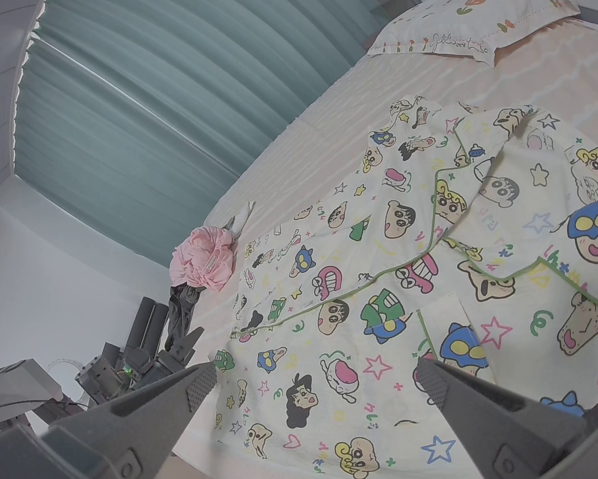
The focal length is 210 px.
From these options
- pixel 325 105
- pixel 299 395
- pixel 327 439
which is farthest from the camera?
pixel 325 105

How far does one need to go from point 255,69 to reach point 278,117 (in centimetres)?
35.9

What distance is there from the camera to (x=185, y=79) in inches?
45.96

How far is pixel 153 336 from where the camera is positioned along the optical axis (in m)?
1.92

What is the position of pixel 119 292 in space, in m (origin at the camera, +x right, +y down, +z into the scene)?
(-2.077, 0.562, 1.998)

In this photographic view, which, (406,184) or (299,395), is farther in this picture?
(406,184)

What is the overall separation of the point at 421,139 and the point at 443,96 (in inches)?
5.22

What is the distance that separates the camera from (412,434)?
113mm

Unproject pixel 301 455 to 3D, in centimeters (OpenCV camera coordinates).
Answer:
(-0.1, 22.7, 16.1)

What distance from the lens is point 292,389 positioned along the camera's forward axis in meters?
0.22

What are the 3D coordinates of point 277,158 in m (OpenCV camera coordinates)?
(-0.096, -0.350, 0.901)

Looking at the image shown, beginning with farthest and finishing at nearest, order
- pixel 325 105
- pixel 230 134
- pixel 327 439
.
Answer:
1. pixel 230 134
2. pixel 325 105
3. pixel 327 439

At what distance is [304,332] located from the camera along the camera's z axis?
26.4 centimetres

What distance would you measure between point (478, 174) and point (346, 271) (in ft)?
0.62

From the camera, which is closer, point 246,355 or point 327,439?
point 327,439

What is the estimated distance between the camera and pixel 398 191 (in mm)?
257

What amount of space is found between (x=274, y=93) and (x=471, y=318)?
5.170 feet

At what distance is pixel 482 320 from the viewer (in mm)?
123

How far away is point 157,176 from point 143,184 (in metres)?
0.18

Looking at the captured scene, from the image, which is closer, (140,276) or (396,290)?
(396,290)

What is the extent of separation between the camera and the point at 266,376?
27.0cm

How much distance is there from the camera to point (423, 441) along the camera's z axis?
4.10 inches

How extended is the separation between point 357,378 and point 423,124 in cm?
36.5
